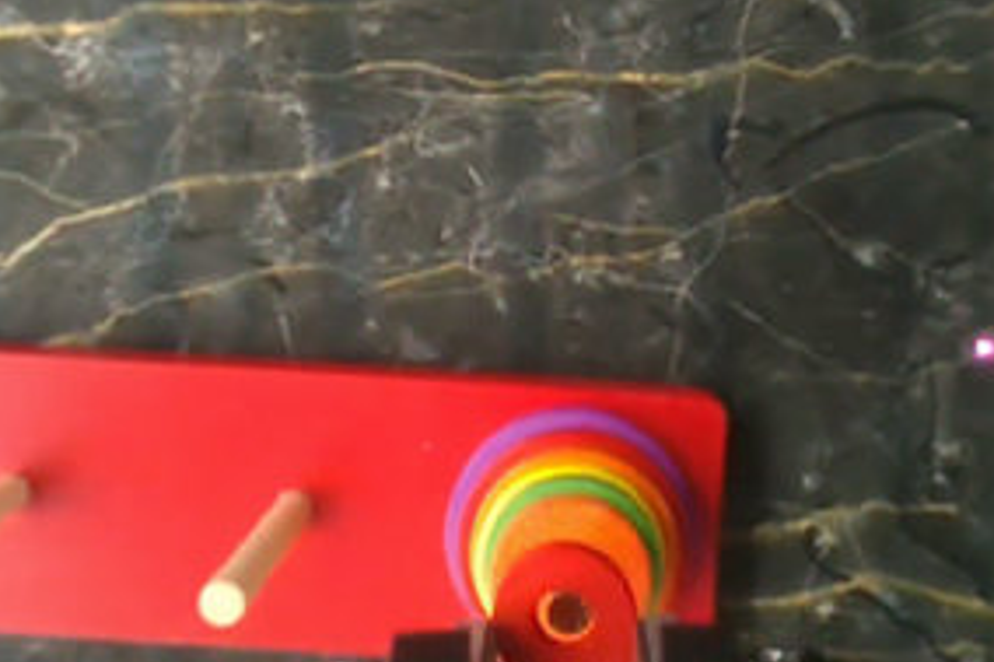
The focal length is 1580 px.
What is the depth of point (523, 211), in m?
0.34
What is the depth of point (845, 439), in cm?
34.1
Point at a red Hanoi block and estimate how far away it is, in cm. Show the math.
Pixel: (155, 443)
Edges: (284, 651), (301, 364)
Size in the image = sqrt((301 - 284)^2 + (651 - 364)^2) = 288 px
True size: about 6.1 cm
Distance from the camera = focal length * true size / size in the image = 1580 * 6.1 / 288 = 33.5 cm
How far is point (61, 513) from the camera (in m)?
0.33
